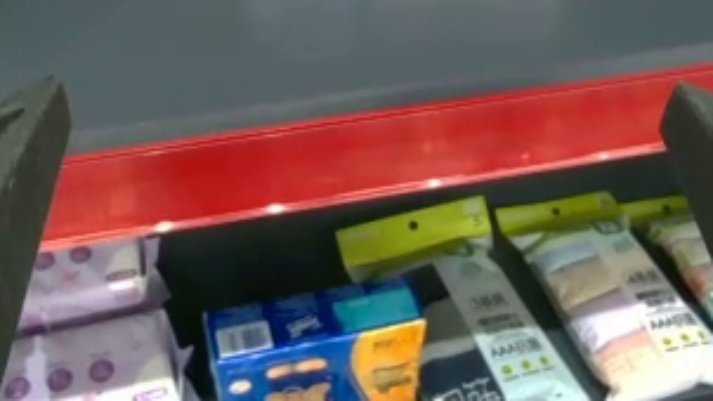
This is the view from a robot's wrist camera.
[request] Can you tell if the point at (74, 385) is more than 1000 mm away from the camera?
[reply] No.
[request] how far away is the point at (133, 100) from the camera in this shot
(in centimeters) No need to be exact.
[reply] Roughly 34 cm.
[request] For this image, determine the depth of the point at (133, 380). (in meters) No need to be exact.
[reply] Roughly 0.60 m.
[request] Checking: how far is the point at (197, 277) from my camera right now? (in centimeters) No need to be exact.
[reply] Roughly 80 cm.
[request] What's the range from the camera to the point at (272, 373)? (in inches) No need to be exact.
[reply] Roughly 23 in.
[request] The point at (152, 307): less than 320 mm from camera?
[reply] No.
